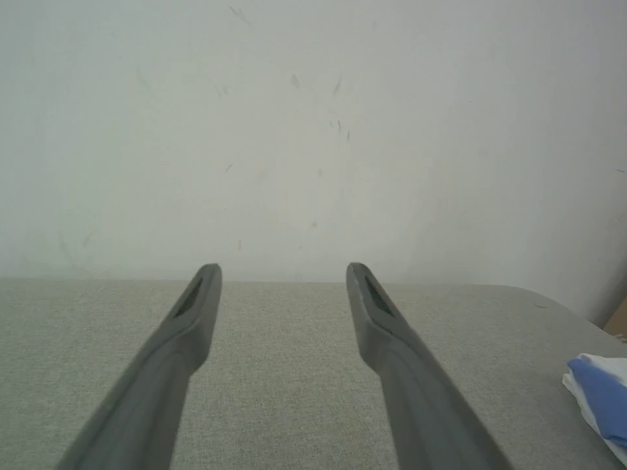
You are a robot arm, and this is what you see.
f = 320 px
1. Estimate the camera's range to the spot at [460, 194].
61.3 cm
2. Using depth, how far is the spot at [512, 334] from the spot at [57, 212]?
62.0 cm
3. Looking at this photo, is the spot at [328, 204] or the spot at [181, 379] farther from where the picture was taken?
the spot at [328, 204]
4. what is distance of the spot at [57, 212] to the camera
43.7 cm
